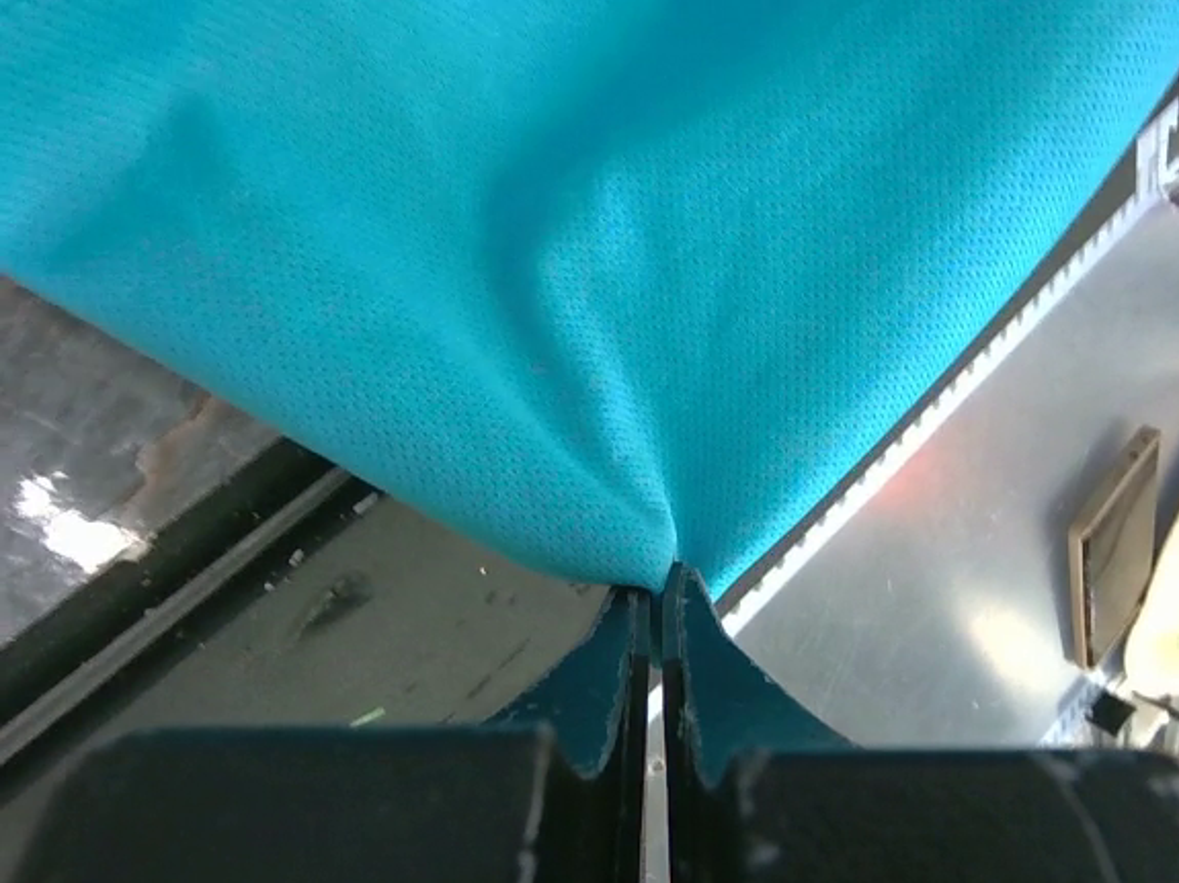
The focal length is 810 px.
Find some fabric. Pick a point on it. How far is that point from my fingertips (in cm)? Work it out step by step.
Where the fingertips would meet: pixel (658, 589), depth: about 14.9 cm
Fabric: pixel (595, 269), depth: about 14.0 cm
Forward = object depth - fingertip depth = 14.0 - 14.9 = -0.9 cm
Right of the fingertips: about -1.1 cm
Down from the fingertips: about -5.7 cm
Straight-line distance = sqrt(forward^2 + right^2 + down^2) = sqrt((-0.9)^2 + (-1.1)^2 + (-5.7)^2) = 5.9 cm
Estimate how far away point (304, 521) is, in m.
0.17
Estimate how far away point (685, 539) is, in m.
0.14
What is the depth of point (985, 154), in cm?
13.5
